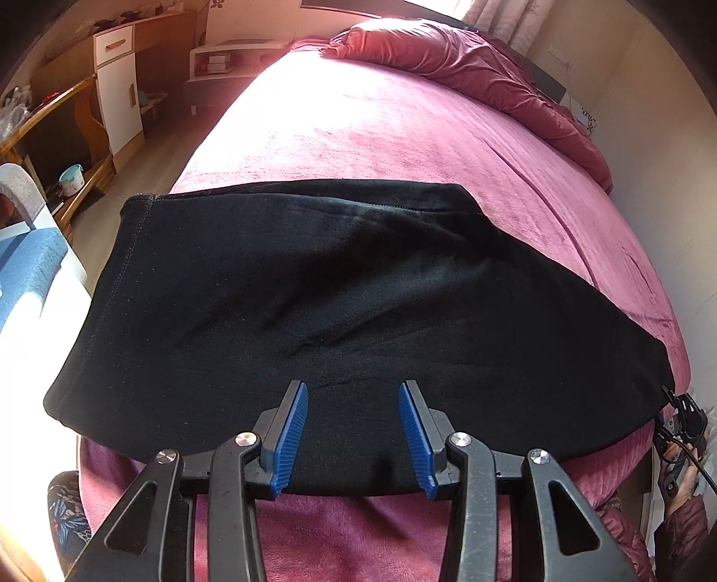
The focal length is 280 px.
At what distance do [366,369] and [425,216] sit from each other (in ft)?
0.462

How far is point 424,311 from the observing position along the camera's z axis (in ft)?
0.618

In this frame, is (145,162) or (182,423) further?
(145,162)

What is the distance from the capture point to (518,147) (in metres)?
0.528

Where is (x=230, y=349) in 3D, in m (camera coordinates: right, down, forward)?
(-0.071, 0.022, 0.149)

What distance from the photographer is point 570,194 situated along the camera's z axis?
48.4 cm

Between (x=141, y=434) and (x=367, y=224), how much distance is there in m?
0.208

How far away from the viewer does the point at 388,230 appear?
7.76 inches

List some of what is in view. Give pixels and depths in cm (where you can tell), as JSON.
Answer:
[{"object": "rumpled red duvet", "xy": [470, 75]}, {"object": "bed", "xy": [403, 134], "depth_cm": 34.6}, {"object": "wooden shelf", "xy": [49, 134]}, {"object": "white cabinet", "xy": [119, 85]}, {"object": "black pants", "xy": [340, 305], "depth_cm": 17.5}]

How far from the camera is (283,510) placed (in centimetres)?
12.4

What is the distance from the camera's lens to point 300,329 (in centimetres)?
16.3

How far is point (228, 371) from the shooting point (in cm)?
14.4

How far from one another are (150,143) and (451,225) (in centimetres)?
158.0

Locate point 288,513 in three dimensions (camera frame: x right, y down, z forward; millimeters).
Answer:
(-36, 116, 124)

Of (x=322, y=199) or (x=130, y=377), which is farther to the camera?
(x=322, y=199)

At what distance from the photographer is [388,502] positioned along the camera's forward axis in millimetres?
137

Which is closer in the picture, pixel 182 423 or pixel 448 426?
pixel 448 426

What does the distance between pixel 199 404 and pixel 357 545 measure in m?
0.126
